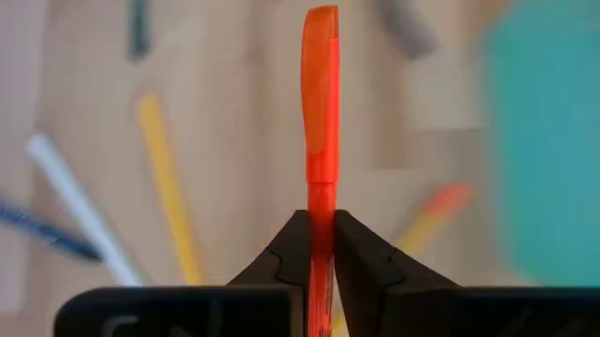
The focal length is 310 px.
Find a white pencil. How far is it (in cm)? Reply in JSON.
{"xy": [42, 150], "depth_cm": 17.9}
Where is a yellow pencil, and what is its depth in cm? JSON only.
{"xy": [148, 103], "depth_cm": 18.7}
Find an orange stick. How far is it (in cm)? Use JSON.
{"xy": [320, 38], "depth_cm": 9.7}
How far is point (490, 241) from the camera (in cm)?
18.8
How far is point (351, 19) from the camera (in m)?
0.202
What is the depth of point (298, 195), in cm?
18.5
